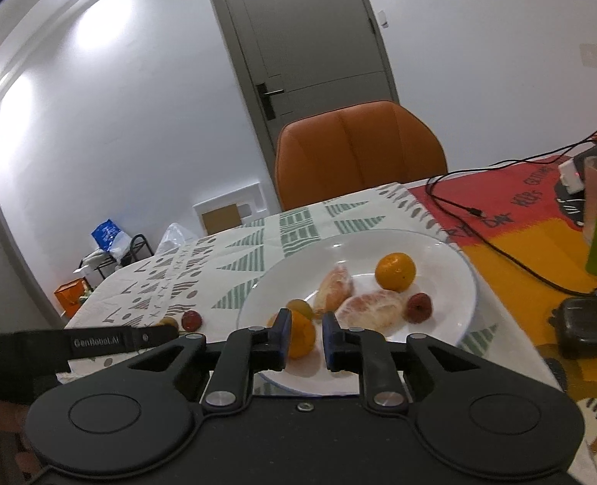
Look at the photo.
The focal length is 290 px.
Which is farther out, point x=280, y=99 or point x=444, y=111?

point x=280, y=99

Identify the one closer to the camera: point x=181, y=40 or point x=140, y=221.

point x=181, y=40

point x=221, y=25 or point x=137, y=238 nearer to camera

point x=221, y=25

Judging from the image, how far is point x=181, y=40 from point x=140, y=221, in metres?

1.26

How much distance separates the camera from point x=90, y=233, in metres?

1.82

